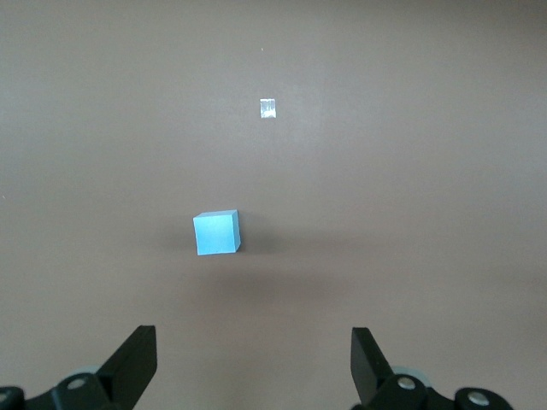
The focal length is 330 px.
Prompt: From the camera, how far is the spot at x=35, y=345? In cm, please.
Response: That's 60.1 centimeters.

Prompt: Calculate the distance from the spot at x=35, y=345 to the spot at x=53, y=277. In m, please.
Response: About 0.137 meters.

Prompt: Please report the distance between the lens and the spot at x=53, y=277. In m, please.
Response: Roughly 0.583 meters.

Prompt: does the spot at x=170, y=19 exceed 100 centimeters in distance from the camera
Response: No

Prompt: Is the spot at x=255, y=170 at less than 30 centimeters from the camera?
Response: No

